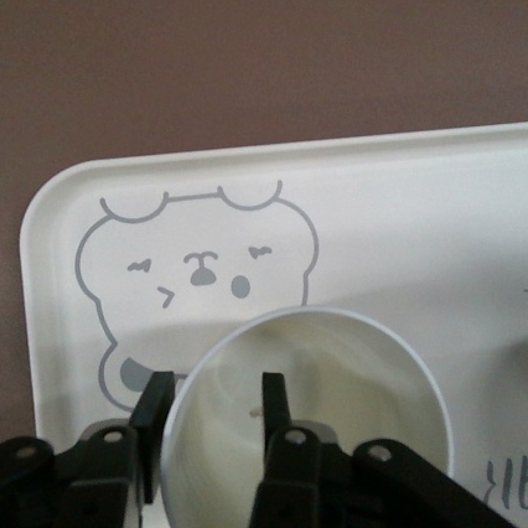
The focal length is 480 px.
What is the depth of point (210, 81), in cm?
21.6
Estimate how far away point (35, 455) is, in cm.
11.1
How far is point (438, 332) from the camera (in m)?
0.214
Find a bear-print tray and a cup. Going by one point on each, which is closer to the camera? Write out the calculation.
Bear-print tray: pixel (486, 242), depth ≈ 22.1 cm
Cup: pixel (355, 378), depth ≈ 18.4 cm
Comparison: 18.4 < 22.1
Answer: cup
